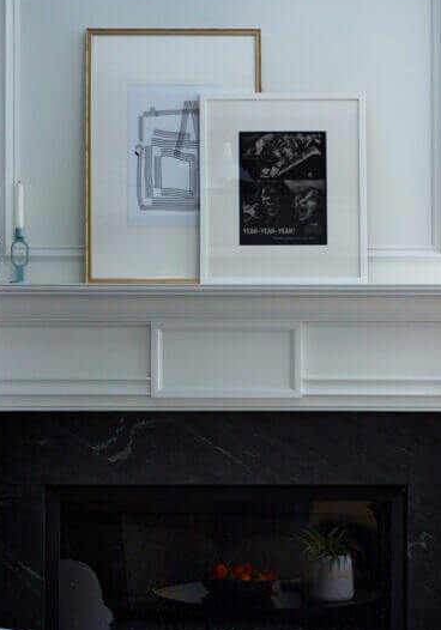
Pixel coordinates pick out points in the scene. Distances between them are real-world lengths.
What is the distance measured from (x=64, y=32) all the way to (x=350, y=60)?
35.7 inches

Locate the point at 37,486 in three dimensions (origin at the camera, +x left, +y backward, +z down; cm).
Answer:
(59, -357, 55)

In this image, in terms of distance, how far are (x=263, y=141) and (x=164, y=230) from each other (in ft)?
1.36

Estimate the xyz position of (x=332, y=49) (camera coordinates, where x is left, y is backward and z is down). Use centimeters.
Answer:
(-35, -357, -84)

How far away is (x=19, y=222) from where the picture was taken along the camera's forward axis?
3.46 meters

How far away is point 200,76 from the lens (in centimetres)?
355

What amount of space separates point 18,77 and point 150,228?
632 mm

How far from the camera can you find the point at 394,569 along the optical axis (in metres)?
3.58

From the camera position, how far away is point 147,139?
3.53m

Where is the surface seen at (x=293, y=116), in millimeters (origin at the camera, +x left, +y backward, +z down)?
(-227, -3523, -618)

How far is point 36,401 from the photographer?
11.5 ft

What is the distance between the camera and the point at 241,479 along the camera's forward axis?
3.56m

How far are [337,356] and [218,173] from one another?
69 cm

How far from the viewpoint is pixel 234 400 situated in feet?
11.5

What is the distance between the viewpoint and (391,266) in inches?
138

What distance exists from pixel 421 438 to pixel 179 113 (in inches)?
50.9

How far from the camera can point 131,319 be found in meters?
3.51

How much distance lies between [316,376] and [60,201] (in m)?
0.98
